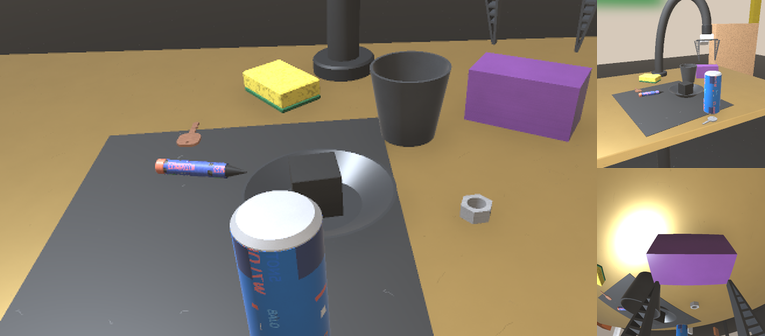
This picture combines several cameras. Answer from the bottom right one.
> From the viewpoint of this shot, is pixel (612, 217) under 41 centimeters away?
Yes.
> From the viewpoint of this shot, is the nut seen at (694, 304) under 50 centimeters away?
Yes.
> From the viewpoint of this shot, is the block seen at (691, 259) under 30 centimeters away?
Yes.
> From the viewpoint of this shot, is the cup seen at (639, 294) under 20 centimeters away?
Yes.
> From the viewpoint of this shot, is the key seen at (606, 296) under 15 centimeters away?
No.
